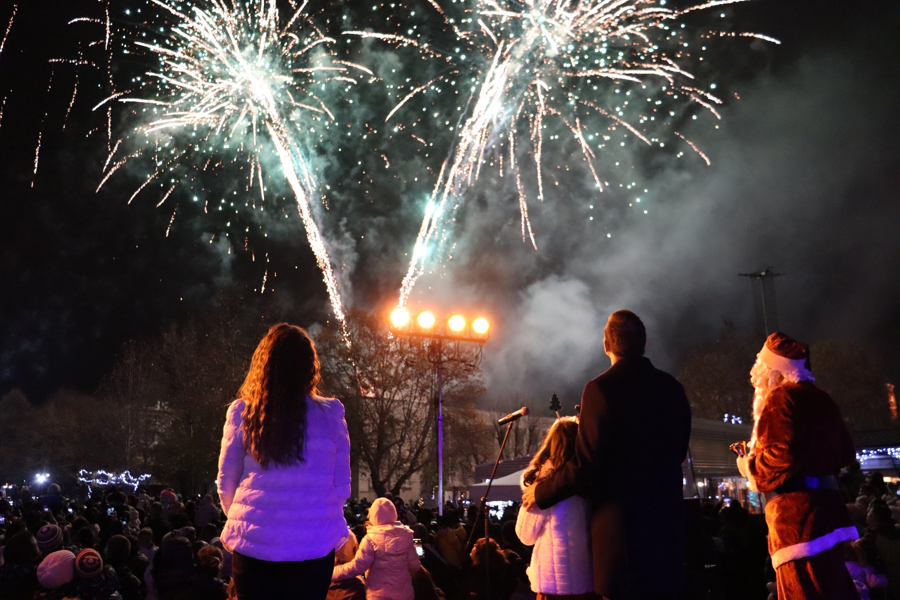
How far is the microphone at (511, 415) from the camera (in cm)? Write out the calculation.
Edge pixels: (497, 423), (528, 409)
True size parallel to the image plane ≈ 23.4 cm
Size in the image = √((528 − 497)² + (423 − 409)²) = 34 px
Focal length ≈ 660 px
Distance = focal length × true size / size in the image = 660 × 23.4 / 34 = 454.2 cm
